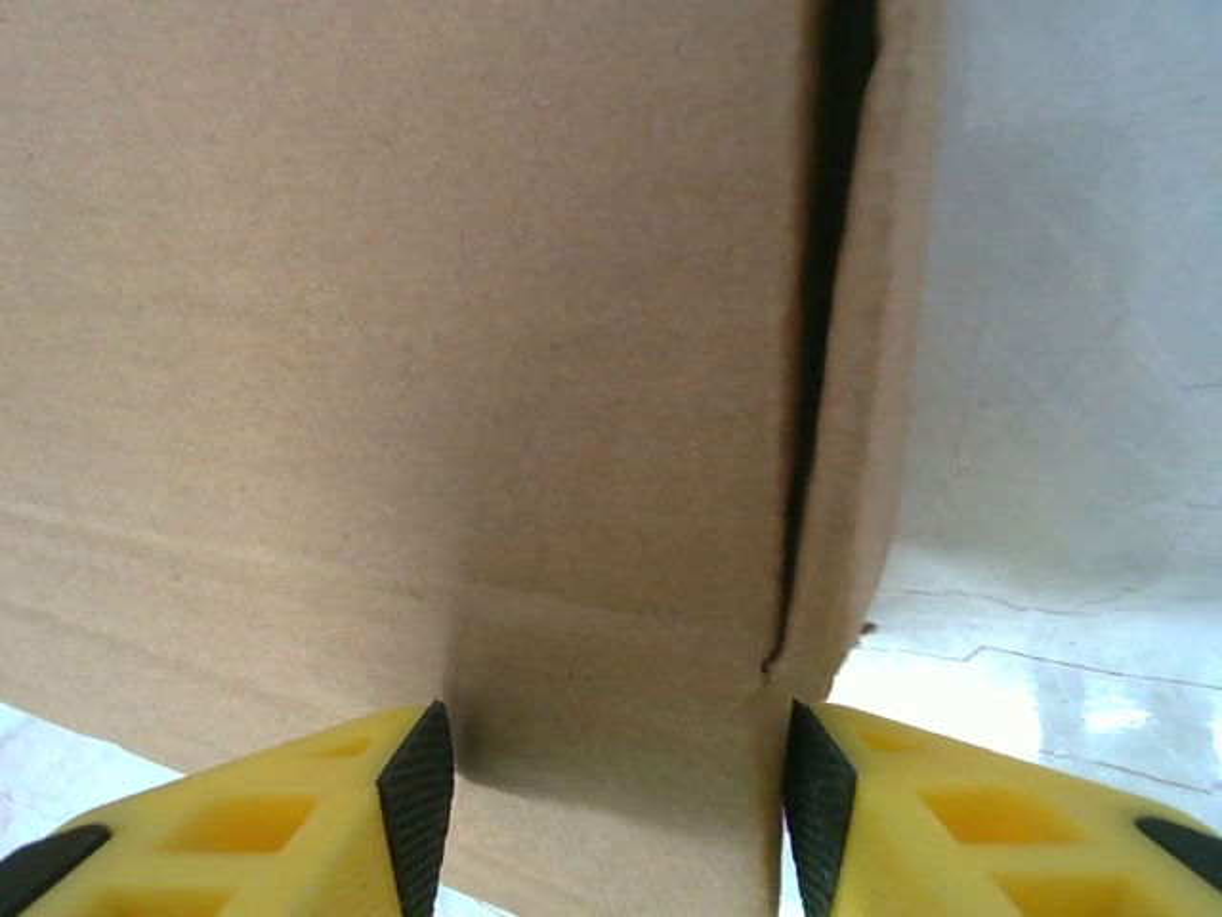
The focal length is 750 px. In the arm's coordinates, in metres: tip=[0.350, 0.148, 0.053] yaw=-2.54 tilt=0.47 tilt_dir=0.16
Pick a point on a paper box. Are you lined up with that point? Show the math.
Paper box: at (384, 344)
Spot straight below the gripper: (614, 744)
Gap right in the picture ≈ -0.023 m
Gap up in the picture ≈ 0.050 m
Picture right, in the arm's axes = (cos(yaw), sin(yaw)) = (cos(-2.54), sin(-2.54)) = (-0.824, -0.566)
Picture up, in the arm's axes = (-sin(yaw), cos(yaw)) = (0.566, -0.824)
Move = gap right × picture right + gap up × picture up = -0.023 × (-0.824, -0.566) + 0.050 × (0.566, -0.824) = (0.047, -0.028) m
Target = tip + move = (0.350, 0.148) + (0.047, -0.028) = (0.397, 0.120) m
Length of the move = √(0.047² + (-0.028)²) = 0.055 m
Lined up (within 0.02 m)? 0.055 ≥ 0.02, so no
